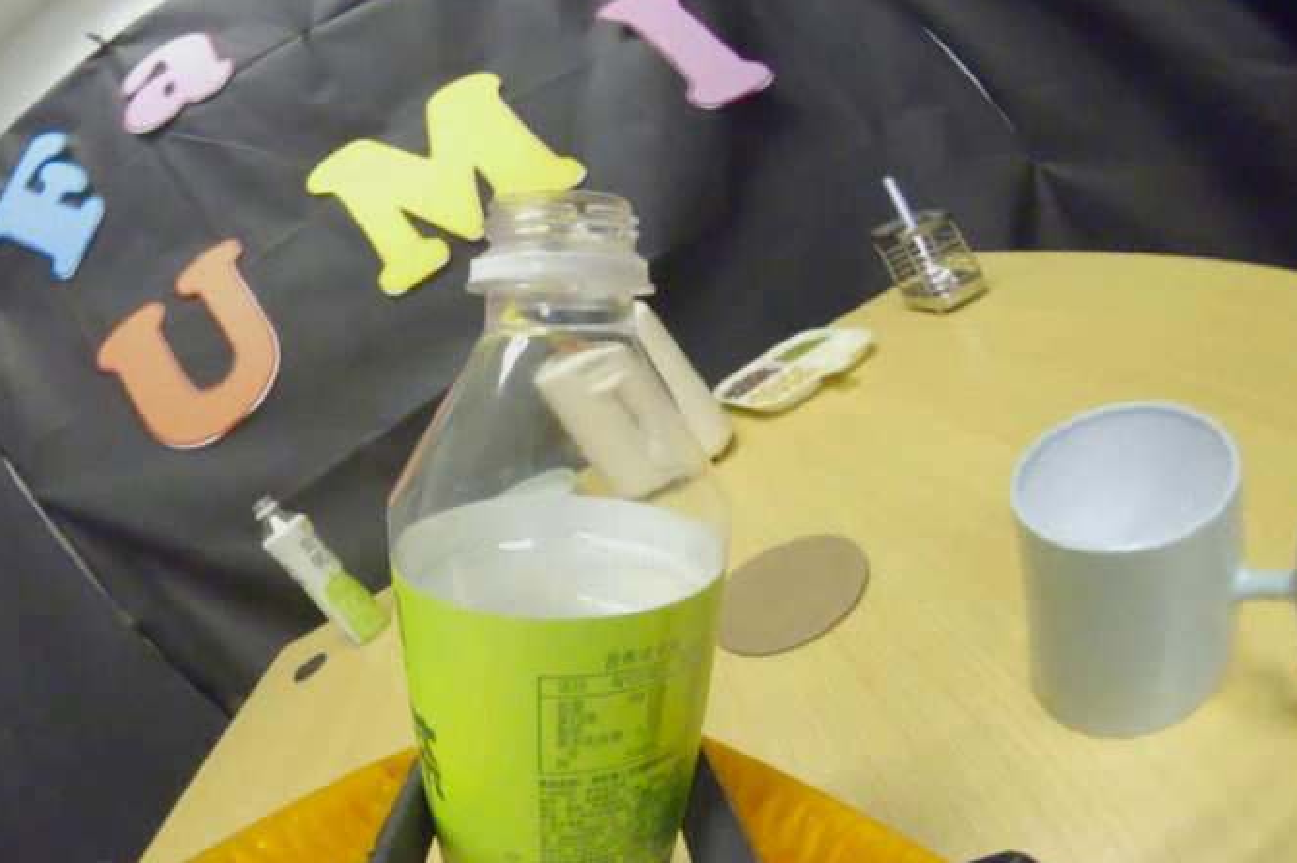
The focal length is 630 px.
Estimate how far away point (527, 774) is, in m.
0.101
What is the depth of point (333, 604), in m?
0.632
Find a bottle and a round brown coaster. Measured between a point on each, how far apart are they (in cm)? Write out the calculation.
Bottle: pixel (558, 507), depth ≈ 9.8 cm
Round brown coaster: pixel (800, 581), depth ≈ 32.6 cm
Offset across the image ≈ 14.0 cm
Depth offset = 32.6 − 9.8 = 22.8 cm
Total distance = √(offset across the image² + depth offset²) = √(14.0² + 22.8²) = 26.8 cm
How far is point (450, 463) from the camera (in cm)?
10.3
